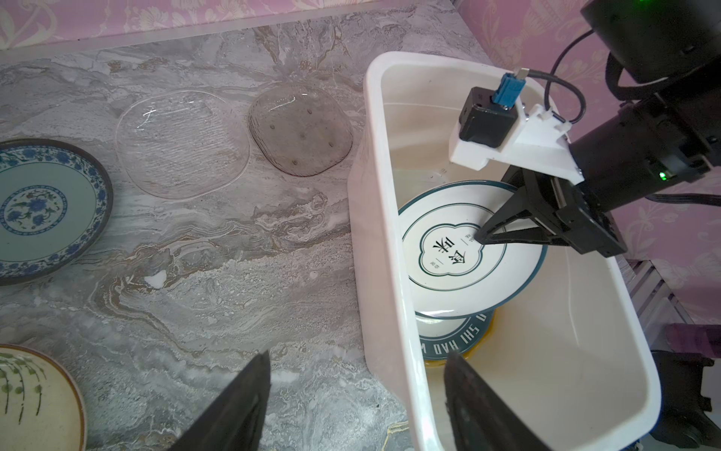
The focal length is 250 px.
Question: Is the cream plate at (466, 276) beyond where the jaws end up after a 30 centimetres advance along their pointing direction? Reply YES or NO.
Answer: NO.

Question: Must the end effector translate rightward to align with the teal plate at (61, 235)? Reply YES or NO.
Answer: NO.

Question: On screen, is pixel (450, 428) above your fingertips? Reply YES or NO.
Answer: NO.

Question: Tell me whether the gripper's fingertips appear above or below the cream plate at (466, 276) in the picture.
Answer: In the picture, the gripper's fingertips are below the cream plate at (466, 276).

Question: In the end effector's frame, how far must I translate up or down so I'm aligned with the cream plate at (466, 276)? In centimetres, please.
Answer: You'd move 9.5 centimetres down.

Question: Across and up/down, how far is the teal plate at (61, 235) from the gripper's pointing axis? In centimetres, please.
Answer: It's 32.3 centimetres left and 4.9 centimetres down in the gripper's frame.

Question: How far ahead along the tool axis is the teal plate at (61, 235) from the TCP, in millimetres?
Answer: About 176 millimetres, forward only.

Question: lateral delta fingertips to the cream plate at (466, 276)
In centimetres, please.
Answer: Something like 12.5 centimetres right.

